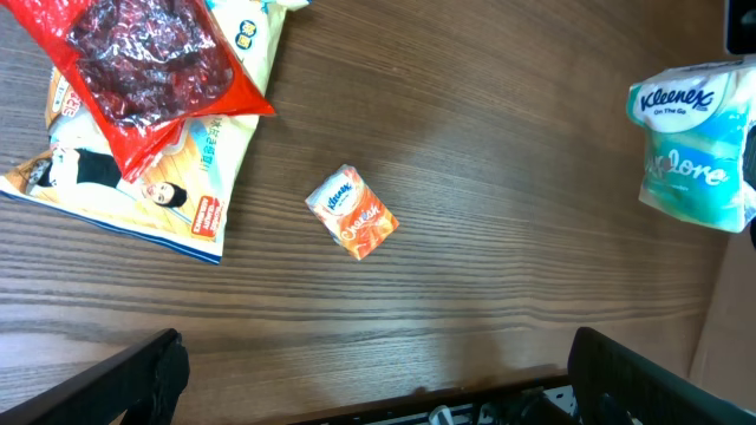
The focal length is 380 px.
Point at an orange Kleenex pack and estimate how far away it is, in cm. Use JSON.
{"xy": [345, 204], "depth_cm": 32.9}
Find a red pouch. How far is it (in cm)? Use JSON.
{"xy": [139, 53], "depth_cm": 22.2}
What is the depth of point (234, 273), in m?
0.327
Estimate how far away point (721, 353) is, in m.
0.773
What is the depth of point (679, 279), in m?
0.695
